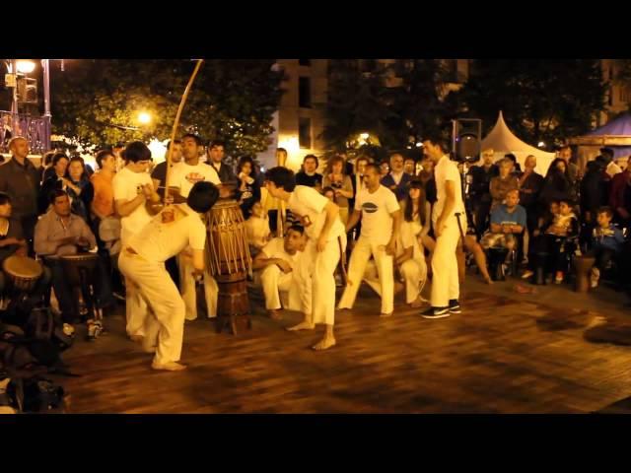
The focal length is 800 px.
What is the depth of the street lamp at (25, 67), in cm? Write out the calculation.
Endpoints: (15, 66), (35, 66)
Physical size ≈ 40.1 cm
Size in the image = 35 − 15 = 20 px
Distance = focal length × physical size ÷ size in the image = 800 × 40.1 ÷ 20 = 1604.0 cm
